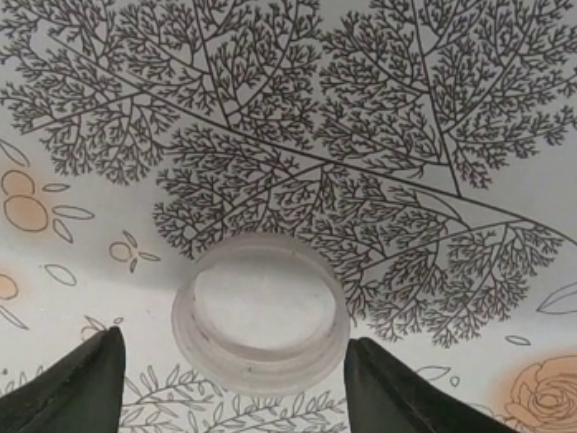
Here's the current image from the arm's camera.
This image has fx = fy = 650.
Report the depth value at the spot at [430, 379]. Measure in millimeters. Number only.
167

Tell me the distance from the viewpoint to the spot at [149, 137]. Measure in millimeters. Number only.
143

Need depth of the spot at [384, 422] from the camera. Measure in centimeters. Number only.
10.7

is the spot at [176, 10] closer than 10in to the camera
Yes

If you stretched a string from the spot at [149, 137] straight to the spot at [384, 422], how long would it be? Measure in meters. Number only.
0.078

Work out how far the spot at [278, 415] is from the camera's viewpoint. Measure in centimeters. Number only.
17.6

